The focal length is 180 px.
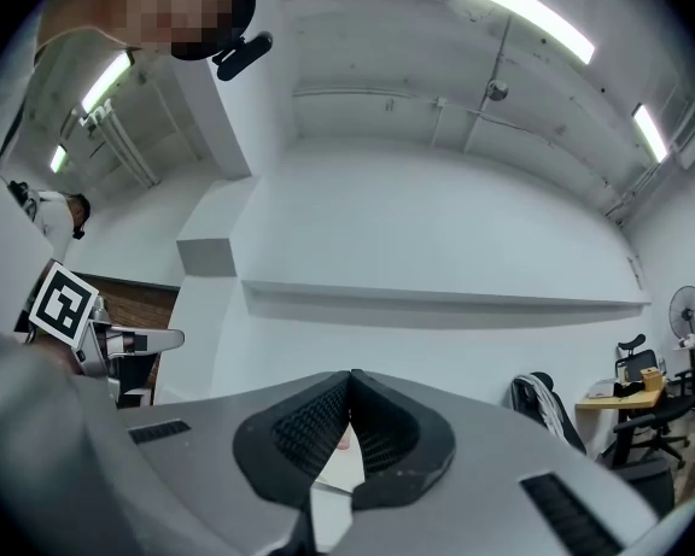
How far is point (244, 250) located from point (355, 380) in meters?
0.989

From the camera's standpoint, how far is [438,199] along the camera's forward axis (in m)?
1.091

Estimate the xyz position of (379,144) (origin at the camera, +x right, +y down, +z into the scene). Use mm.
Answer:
(292, -1246, 1460)

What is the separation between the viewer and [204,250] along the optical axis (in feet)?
2.653

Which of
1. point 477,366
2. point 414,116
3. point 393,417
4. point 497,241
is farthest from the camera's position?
point 414,116

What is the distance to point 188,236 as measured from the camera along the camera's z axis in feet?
2.625

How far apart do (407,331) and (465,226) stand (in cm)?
73.2

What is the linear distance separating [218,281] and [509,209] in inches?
79.03

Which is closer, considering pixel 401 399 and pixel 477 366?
pixel 401 399

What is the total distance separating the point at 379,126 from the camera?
1.418m

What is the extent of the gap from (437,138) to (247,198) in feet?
5.788

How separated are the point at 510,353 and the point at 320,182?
1.630 metres

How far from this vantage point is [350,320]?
3.024 feet

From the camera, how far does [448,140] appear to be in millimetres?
1403

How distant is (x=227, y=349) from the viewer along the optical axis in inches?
29.59

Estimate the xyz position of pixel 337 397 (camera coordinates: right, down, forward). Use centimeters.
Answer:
(-0.6, 6.4, 8.8)

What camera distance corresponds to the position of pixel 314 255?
915mm

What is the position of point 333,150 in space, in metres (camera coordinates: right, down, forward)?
(-0.125, -1.128, 1.416)

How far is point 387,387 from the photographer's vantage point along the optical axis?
82 millimetres

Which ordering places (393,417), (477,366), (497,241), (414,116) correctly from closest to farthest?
(393,417) < (477,366) < (497,241) < (414,116)

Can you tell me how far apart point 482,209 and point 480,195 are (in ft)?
0.544

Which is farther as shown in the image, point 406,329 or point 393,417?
point 406,329

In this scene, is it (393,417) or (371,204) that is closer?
(393,417)
